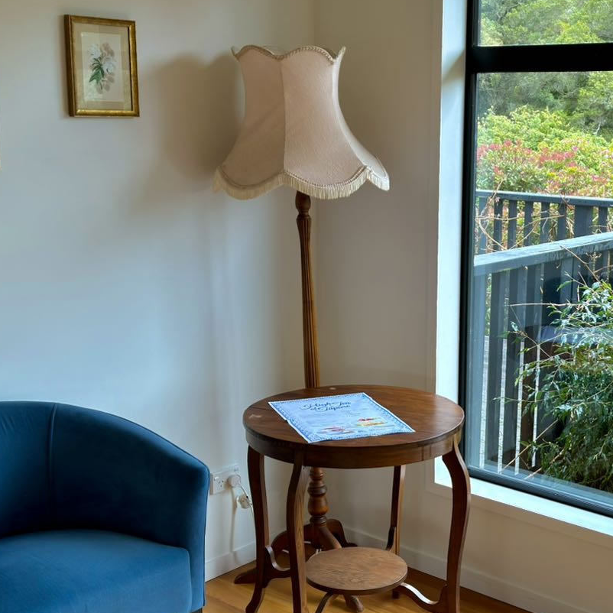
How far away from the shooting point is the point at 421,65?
3.19m

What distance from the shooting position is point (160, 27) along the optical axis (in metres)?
3.01

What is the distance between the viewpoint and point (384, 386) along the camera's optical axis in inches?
128

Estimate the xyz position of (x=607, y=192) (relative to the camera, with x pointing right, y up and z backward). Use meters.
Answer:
(0.86, 0.33, -2.99)

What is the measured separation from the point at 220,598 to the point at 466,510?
926 mm

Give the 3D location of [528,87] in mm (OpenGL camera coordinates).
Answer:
(663, 655, -3099)

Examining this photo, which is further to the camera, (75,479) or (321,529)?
(321,529)

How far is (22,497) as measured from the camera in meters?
2.61

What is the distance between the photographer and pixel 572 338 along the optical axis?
3.12m

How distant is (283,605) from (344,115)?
1.60 metres

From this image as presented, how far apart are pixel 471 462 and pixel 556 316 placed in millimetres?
601

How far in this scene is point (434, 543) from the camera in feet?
11.3

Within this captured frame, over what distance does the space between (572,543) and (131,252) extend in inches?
61.6

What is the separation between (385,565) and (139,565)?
2.83 ft

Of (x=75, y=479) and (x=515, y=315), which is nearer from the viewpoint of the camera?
(x=75, y=479)

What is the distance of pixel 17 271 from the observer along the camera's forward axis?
2758mm

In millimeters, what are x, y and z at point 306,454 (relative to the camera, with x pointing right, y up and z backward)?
(1, -380, -2636)

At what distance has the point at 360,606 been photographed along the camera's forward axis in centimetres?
319

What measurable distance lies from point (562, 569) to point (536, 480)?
0.96ft

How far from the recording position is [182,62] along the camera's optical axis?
3082 mm
